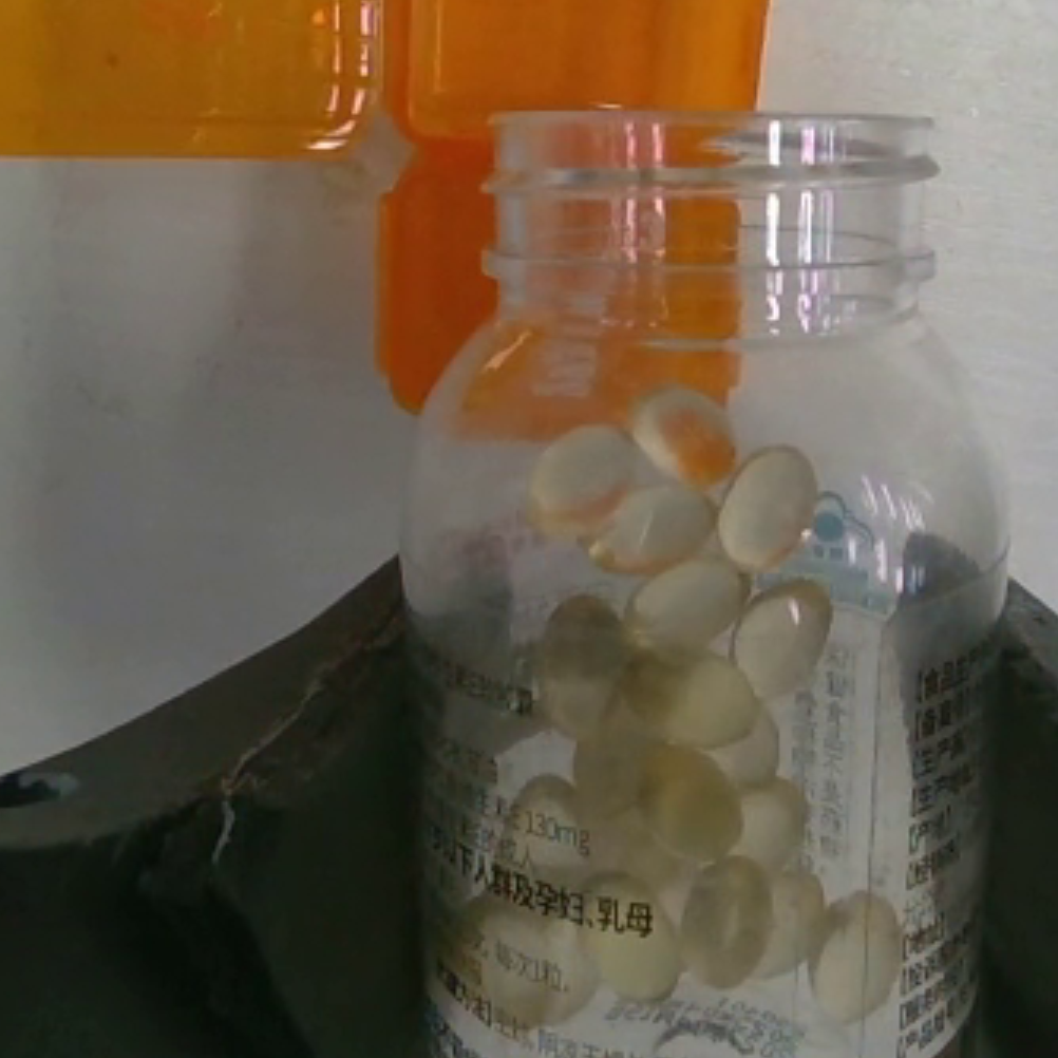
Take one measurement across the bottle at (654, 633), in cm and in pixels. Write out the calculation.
True size ≈ 4.8 cm
Edges: (413, 633), (989, 633)
Size in pixels = 989 - 413 = 576 px
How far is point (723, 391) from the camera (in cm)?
9.5
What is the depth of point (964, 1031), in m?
0.106
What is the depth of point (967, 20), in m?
0.156
